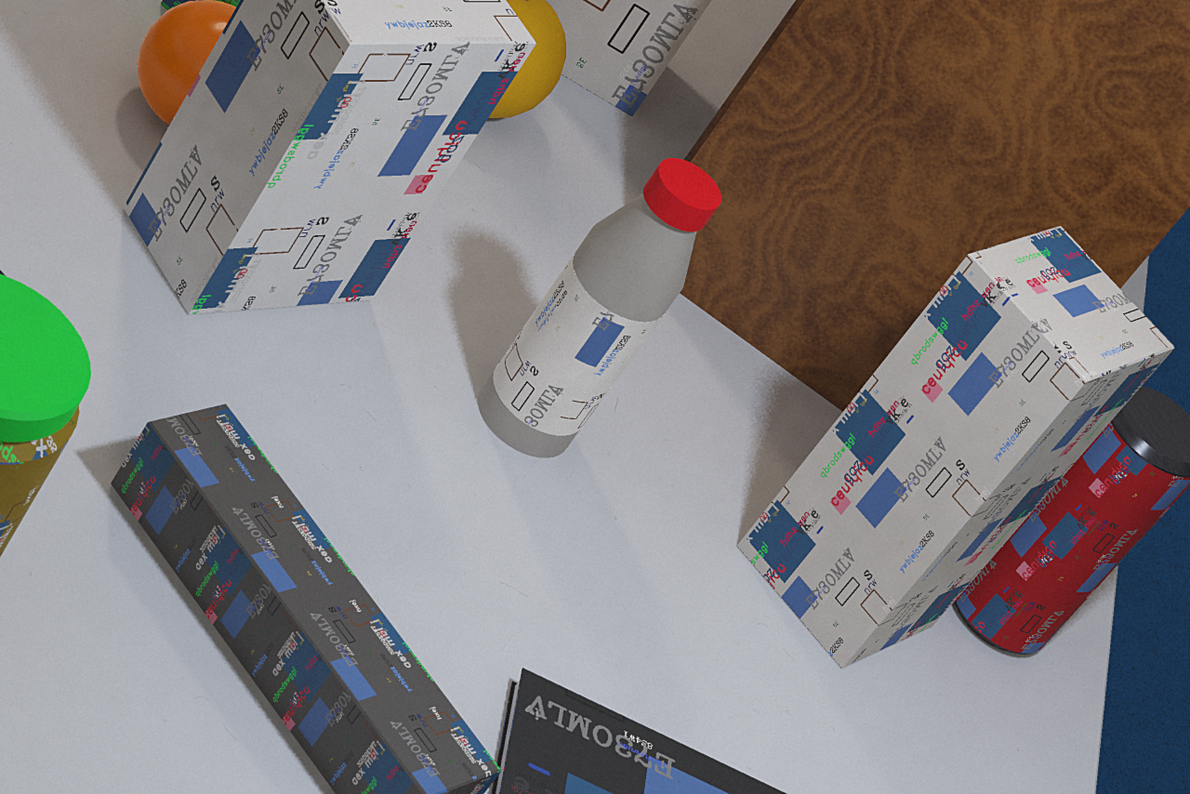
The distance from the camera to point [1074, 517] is 4.6 feet.
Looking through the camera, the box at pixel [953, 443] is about 4.3 feet away.
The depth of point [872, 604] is 4.5 feet.
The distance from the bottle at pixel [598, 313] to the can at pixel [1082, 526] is 0.8 feet.
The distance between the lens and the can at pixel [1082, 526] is 4.6 feet.
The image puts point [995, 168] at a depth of 4.7 feet.
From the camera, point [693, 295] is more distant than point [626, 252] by 0.7 feet.
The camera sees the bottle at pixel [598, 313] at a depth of 4.4 feet.
